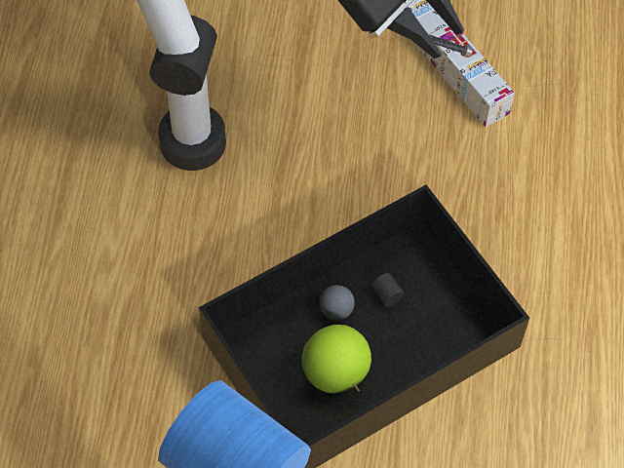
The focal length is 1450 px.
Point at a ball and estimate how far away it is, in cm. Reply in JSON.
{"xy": [336, 302], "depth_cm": 162.1}
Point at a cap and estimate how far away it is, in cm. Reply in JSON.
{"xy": [387, 290], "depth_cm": 164.3}
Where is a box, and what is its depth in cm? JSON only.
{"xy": [465, 72], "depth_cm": 177.2}
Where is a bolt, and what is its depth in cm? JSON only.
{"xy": [464, 50], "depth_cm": 150.4}
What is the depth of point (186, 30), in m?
1.558
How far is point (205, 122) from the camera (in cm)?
170.4
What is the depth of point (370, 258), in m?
1.692
